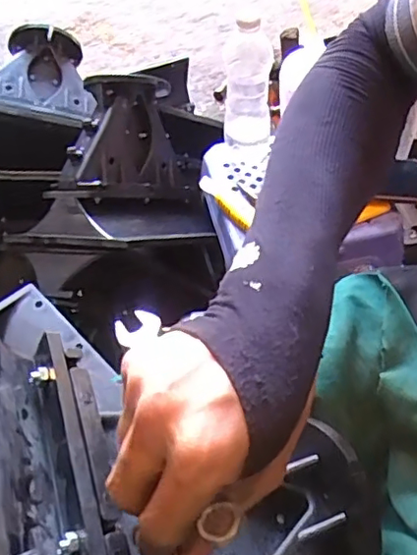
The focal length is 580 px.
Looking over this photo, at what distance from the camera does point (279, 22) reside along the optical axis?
62.17 inches

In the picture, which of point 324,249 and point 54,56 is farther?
point 54,56

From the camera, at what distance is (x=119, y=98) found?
77.1 cm

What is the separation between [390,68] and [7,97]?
2.358 feet

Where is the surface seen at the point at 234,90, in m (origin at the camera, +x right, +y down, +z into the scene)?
(0.035, -0.246, 0.749)

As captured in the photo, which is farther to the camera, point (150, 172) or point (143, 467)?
point (150, 172)

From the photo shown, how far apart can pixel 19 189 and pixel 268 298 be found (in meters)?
0.652

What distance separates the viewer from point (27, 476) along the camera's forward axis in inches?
10.76

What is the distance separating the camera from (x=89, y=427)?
0.299 metres

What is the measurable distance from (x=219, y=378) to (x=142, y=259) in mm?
529

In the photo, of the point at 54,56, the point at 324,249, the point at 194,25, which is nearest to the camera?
the point at 324,249

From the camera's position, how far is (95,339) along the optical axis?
2.598 ft

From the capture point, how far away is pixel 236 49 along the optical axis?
71.6cm

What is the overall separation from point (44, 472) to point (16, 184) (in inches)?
24.14

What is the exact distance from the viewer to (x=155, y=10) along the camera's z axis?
1.568 meters

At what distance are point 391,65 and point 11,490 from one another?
0.986ft

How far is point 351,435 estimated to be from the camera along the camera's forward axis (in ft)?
1.385

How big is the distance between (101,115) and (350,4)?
124.5 cm

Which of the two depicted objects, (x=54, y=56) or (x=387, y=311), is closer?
(x=387, y=311)

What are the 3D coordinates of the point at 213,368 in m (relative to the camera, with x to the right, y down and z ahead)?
(0.003, 0.037, 0.240)

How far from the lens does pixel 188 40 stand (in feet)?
5.062

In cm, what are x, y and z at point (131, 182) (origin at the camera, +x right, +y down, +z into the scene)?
(-10.2, -12.8, 78.0)

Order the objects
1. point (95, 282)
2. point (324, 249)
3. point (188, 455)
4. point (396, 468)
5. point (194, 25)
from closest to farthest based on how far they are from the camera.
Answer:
point (188, 455) → point (324, 249) → point (396, 468) → point (95, 282) → point (194, 25)
